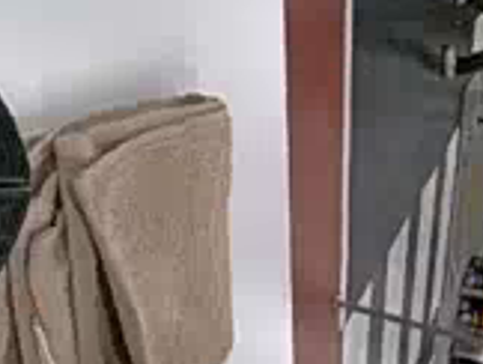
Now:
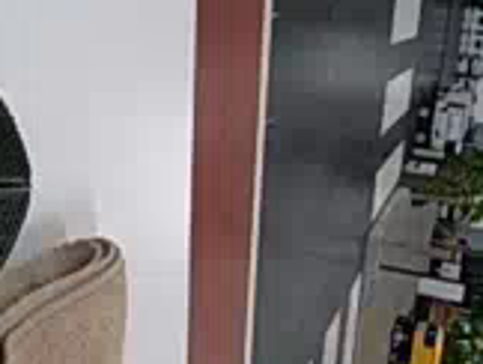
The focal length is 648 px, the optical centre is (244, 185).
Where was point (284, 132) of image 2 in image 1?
out of view
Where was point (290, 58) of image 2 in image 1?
out of view
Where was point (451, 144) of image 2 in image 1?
out of view
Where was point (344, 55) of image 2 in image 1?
out of view
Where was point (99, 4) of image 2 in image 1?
out of view
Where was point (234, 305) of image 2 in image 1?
[329, 163]
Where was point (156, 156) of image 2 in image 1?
out of view
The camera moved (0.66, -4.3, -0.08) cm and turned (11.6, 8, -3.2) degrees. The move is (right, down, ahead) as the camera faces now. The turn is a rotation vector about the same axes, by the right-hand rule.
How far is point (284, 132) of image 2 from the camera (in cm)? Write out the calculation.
Match in image 1: out of view, so can't triangulate
Depth ≈ 364.9 cm
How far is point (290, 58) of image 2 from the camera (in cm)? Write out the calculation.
Match in image 1: out of view, so can't triangulate
Depth ≈ 356.0 cm
